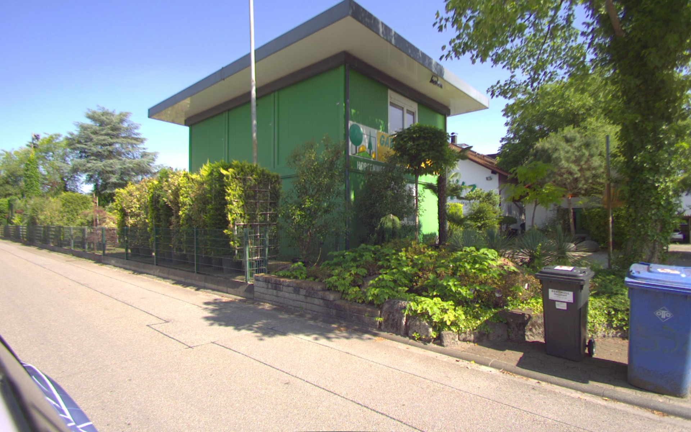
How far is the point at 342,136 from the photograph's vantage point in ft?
31.6

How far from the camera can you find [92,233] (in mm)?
14739

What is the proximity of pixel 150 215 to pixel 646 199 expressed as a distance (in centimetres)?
1244

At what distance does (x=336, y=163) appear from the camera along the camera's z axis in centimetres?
819

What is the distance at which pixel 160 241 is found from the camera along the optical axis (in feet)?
33.7

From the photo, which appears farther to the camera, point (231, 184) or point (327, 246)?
point (327, 246)

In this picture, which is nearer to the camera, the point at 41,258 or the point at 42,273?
the point at 42,273

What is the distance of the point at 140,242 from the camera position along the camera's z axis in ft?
40.3

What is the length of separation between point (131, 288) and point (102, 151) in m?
49.5

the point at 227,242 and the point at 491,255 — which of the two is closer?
the point at 491,255

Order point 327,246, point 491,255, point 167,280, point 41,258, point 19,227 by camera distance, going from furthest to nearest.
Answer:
1. point 19,227
2. point 41,258
3. point 167,280
4. point 327,246
5. point 491,255

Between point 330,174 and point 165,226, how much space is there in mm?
5444

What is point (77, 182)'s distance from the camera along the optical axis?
53.9 metres

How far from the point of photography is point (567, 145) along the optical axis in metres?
16.6

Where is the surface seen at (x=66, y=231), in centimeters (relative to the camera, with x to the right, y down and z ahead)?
(-1380, 80, 1809)

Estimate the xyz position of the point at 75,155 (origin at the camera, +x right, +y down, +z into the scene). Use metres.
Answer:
(-39.42, -8.59, 53.40)

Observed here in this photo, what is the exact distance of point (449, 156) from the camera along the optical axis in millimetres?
9756

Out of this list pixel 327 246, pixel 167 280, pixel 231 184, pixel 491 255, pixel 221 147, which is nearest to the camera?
pixel 491 255

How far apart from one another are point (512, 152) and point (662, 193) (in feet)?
72.9

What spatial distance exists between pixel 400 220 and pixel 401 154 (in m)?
2.54

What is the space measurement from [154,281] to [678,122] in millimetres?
11383

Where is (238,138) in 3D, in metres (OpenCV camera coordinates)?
(-3.69, -2.71, 13.04)

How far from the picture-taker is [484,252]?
5.99 m
